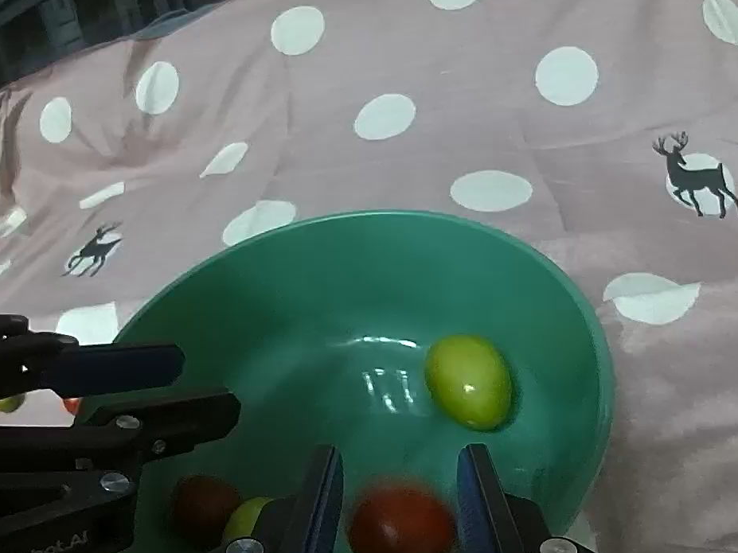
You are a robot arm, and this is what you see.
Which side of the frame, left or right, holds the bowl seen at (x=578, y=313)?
right
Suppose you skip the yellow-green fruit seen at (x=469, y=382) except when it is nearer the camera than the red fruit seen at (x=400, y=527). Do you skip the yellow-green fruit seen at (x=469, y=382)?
yes
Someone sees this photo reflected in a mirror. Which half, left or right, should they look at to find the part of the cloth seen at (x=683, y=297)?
left
